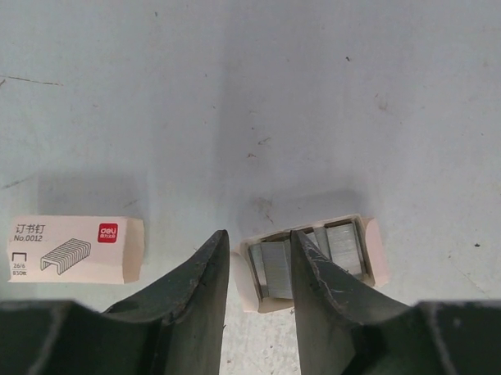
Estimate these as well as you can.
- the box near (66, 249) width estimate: 2.8 centimeters.
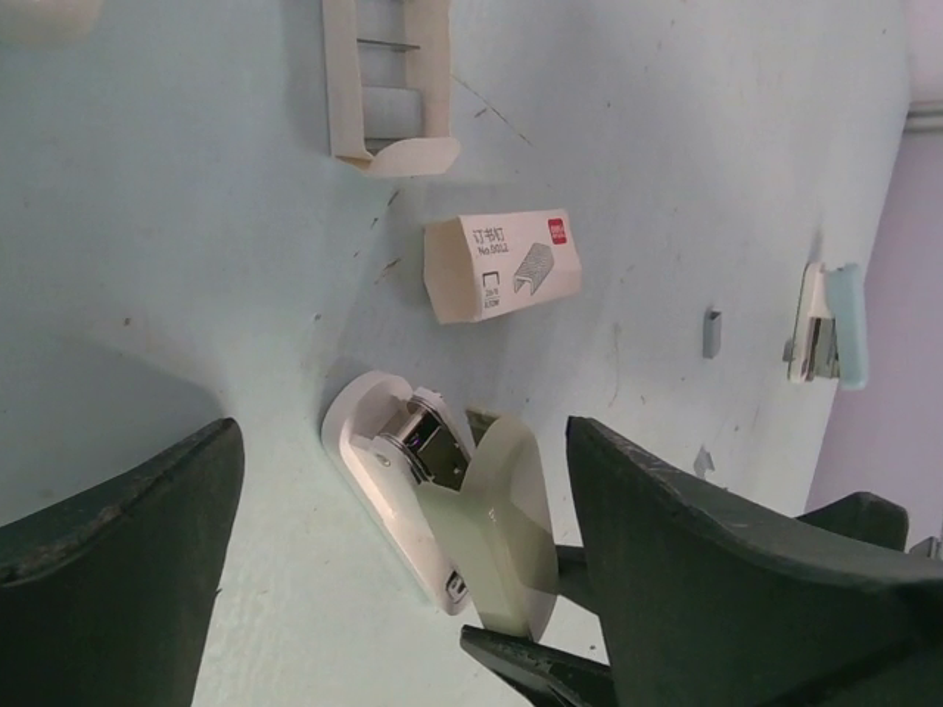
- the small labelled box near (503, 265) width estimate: 2.9 centimeters.
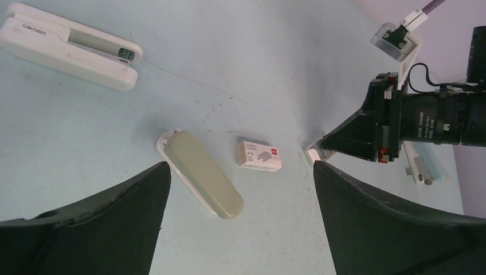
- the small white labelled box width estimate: 3.2 centimeters.
